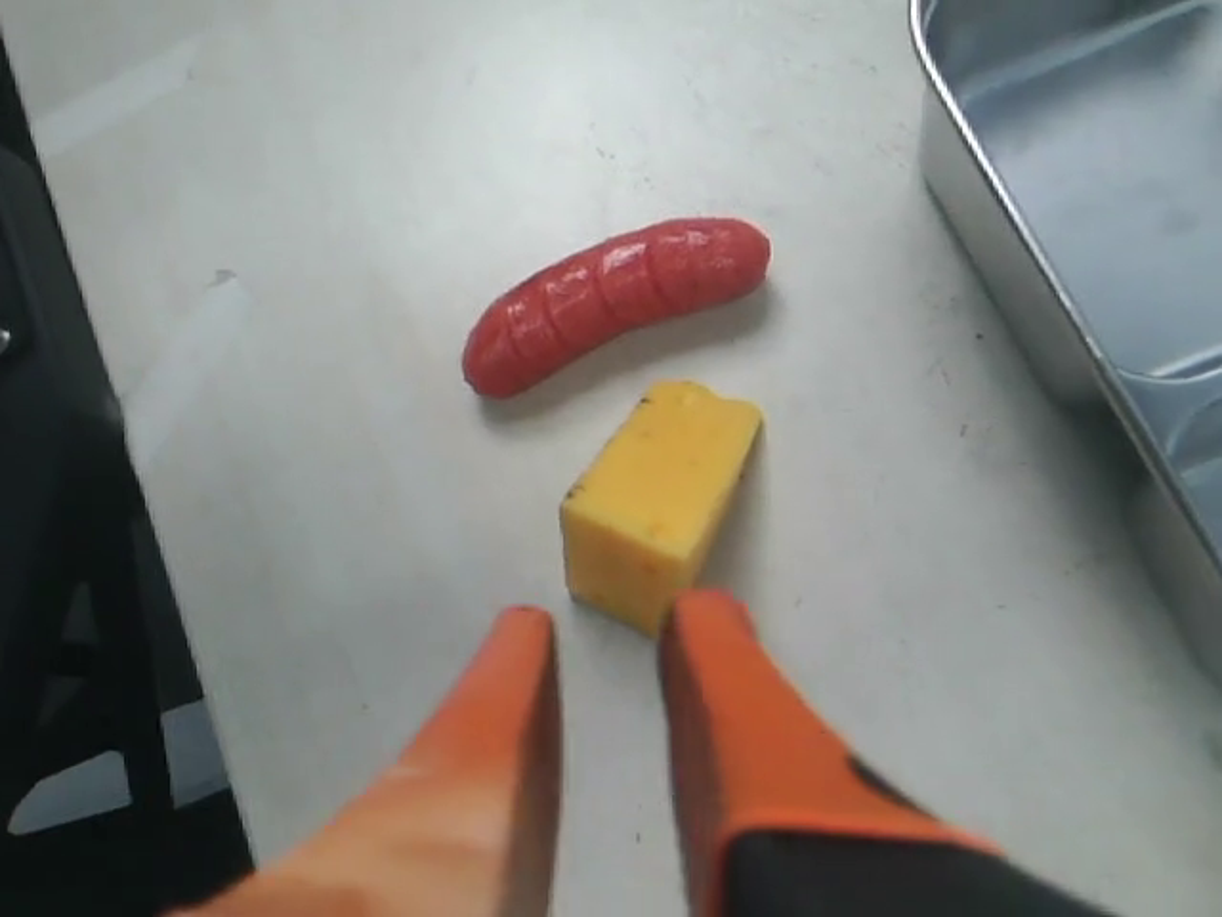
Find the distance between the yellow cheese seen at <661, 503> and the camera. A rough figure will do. 23 centimeters.
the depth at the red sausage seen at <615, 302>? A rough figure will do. Maybe 28 centimeters.
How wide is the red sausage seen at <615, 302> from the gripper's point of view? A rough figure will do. It's about 3 centimeters across.
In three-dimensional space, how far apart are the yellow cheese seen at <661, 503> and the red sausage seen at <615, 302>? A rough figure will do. My estimate is 7 centimeters.
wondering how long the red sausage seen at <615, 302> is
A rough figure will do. 10 centimeters or so.
